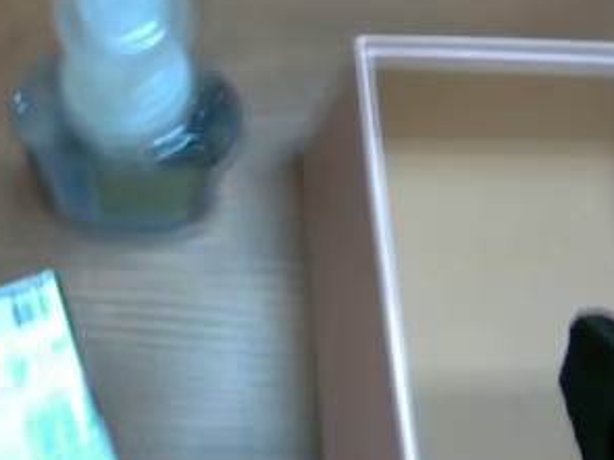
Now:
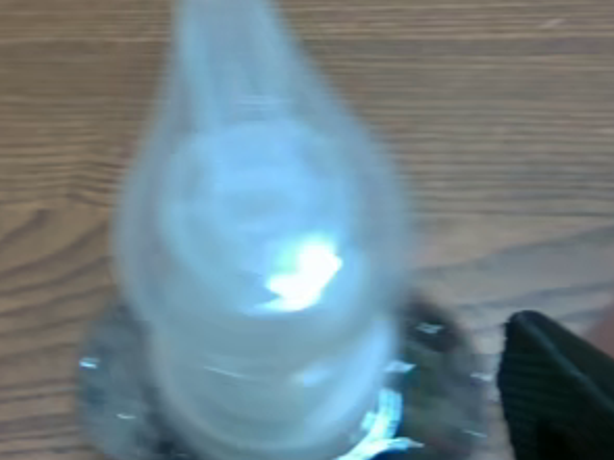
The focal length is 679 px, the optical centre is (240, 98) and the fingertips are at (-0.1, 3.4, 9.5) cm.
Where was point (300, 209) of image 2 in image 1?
[142, 4]
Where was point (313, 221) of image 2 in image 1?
[148, 11]
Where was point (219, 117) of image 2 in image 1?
out of view
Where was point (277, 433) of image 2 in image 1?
[130, 114]
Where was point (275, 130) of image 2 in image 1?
out of view
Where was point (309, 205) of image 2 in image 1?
[146, 2]
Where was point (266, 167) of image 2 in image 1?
out of view
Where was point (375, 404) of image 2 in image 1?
[181, 116]
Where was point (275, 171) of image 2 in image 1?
out of view
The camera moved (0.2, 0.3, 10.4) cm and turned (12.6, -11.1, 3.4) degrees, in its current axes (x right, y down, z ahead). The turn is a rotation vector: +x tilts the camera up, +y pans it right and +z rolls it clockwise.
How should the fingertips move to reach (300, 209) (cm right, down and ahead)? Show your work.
In image 1: (142, 4)
Lens distortion: small
Without the rotation = (142, 4) rotated by (-12.6, 11.1, -3.4) degrees = (274, 157)
Disparity in y = 157 - 209 = -52 px
Pixels from centre = 157 - 98 = 59 px
Depth = (focal length · move down - pixels from centre · move ahead) / disparity = (679 · 0.3 - 59 · 10.4) / (-52) = (203.7 - 613.6) / (-52) = -409.9 / (-52) = 7.9 cm
Right of the camera = (x - centre x) · depth / focal length = (300 - 240) · 7.9 / 679 = 0.7 cm
Down from the camera = (y - centre y) · depth / focal length = (209 - 98) · 7.9 / 679 = 1.3 cm
From the fingertips = (right, down, depth) - fingertips = (0.7, 1.3, 7.9) - (-0.1, 3.4, 9.5) = (0.8, -2.1, -1.6) cm
Between the fingers? no
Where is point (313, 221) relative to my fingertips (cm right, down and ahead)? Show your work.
In image 1: (148, 11)
Lens distortion: small
Without the rotation = (148, 11) rotated by (-12.6, 11.1, -3.4) degrees = (280, 163)
Disparity in y = 163 - 221 = -58 px
Pixels from centre = 163 - 98 = 65 px
Depth = (focal length · move down - pixels from centre · move ahead) / disparity = (679 · 0.3 - 65 · 10.4) / (-58) = (203.7 - 676) / (-58) = -472.3 / (-58) = 8.1 cm
Right of the camera = (x - centre x) · depth / focal length = (313 - 240) · 8.1 / 679 = 0.9 cm
Down from the camera = (y - centre y) · depth / focal length = (221 - 98) · 8.1 / 679 = 1.5 cm
From the fingertips = (right, down, depth) - fingertips = (0.9, 1.5, 8.1) - (-0.1, 3.4, 9.5) = (1.0, -1.9, -1.4) cm
Between the fingers? no
